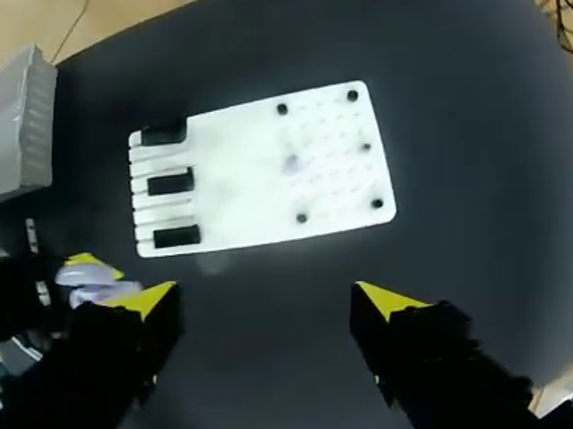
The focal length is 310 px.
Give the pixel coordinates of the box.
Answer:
(3, 132)

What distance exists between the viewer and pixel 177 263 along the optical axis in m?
0.339

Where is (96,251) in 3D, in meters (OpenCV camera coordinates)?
(-0.254, 0.057, 0.352)

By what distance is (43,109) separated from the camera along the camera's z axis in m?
0.344

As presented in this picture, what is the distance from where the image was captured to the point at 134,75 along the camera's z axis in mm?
353

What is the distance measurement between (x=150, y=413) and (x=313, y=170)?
0.411 metres

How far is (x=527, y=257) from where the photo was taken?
0.293 meters

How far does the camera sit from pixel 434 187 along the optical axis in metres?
0.309

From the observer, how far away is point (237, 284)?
1.086 ft

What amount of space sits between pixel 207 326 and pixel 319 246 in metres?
0.162

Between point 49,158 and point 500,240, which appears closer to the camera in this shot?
point 500,240

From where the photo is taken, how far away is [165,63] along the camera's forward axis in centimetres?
34.7

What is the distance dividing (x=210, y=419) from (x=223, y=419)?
0.73 inches

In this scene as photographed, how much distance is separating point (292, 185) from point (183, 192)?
12.4 cm

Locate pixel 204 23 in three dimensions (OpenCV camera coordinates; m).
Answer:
(-0.111, -0.257, 0.343)

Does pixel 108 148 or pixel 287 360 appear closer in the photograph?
pixel 287 360

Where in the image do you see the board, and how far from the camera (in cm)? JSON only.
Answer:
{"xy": [266, 167], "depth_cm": 32.4}

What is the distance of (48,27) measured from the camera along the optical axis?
1.279m
